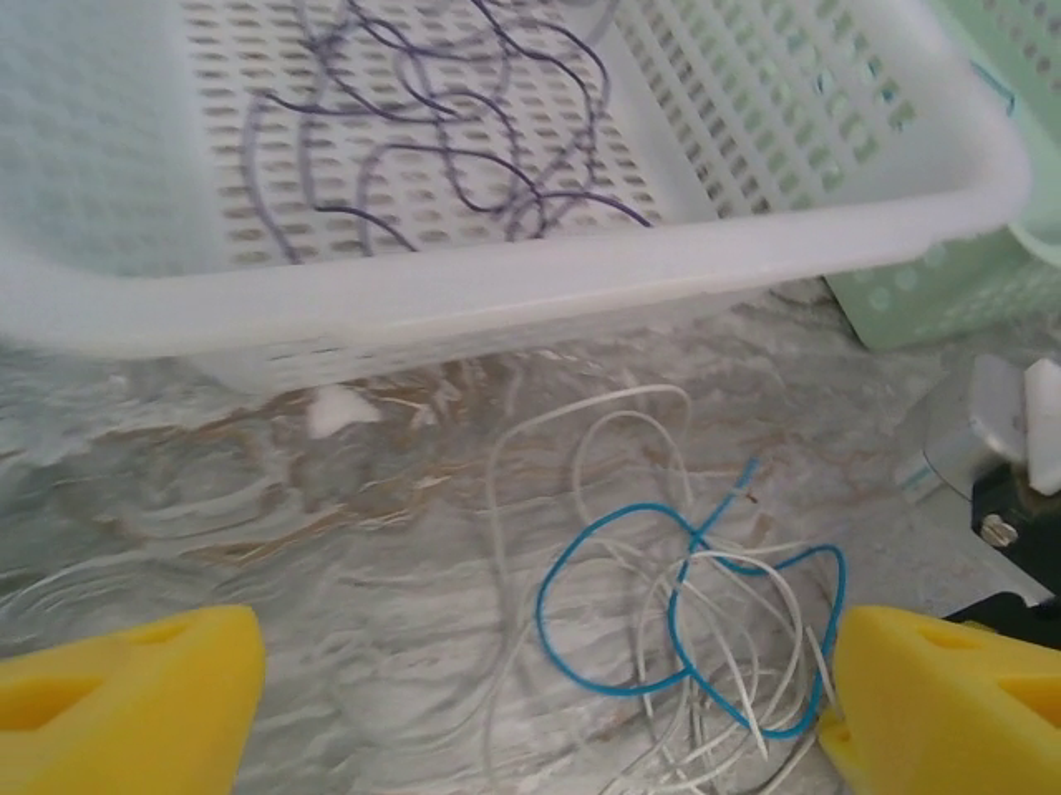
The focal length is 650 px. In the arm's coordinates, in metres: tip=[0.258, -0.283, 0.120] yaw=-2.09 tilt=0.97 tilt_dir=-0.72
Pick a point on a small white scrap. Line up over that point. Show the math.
Small white scrap: pixel (337, 406)
Going straight down, the gripper lands at: (443, 693)
Offset right in the picture ≈ -0.040 m
Offset up in the picture ≈ 0.083 m
Picture right, in the arm's axes = (cos(yaw), sin(yaw)) = (cos(-2.09), sin(-2.09)) = (-0.496, -0.868)
Picture up, in the arm's axes = (-sin(yaw), cos(yaw)) = (0.868, -0.496)
Move = offset right × picture right + offset up × picture up = -0.040 × (-0.496, -0.868) + 0.083 × (0.868, -0.496) = (0.092, -0.006) m
Goal = tip + move = (0.258, -0.283) + (0.092, -0.006) = (0.350, -0.289) m
Length of the move = √(0.092² + (-0.006)²) = 0.092 m
Lined up before moving (within 0.02 m)? 0.092 ≥ 0.02, so no
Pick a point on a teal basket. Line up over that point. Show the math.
Teal basket: pixel (1000, 277)
Going straight down, the gripper lands at: (443, 693)
Offset right in the picture ≈ 0.172 m
Offset up in the picture ≈ 0.128 m
Picture right, in the arm's axes = (cos(yaw), sin(yaw)) = (cos(-2.09), sin(-2.09)) = (-0.496, -0.868)
Picture up, in the arm's axes = (-sin(yaw), cos(yaw)) = (0.868, -0.496)
Move = offset right × picture right + offset up × picture up = 0.172 × (-0.496, -0.868) + 0.128 × (0.868, -0.496) = (0.026, -0.213) m
Goal = tip + move = (0.258, -0.283) + (0.026, -0.213) = (0.284, -0.496) m
Length of the move = √(0.026² + (-0.213)²) = 0.215 m
Lined up before moving (within 0.02 m)? 0.215 ≥ 0.02, so no
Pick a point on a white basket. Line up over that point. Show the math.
White basket: pixel (756, 111)
Going straight down, the gripper lands at: (443, 693)
Offset right in the picture ≈ 0.097 m
Offset up in the picture ≈ 0.202 m
Picture right, in the arm's axes = (cos(yaw), sin(yaw)) = (cos(-2.09), sin(-2.09)) = (-0.496, -0.868)
Picture up, in the arm's axes = (-sin(yaw), cos(yaw)) = (0.868, -0.496)
Move = offset right × picture right + offset up × picture up = 0.097 × (-0.496, -0.868) + 0.202 × (0.868, -0.496) = (0.127, -0.184) m
Goal = tip + move = (0.258, -0.283) + (0.127, -0.184) = (0.385, -0.467) m
Length of the move = √(0.127² + (-0.184)²) = 0.224 m
Lined up before moving (within 0.02 m)? 0.224 ≥ 0.02, so no
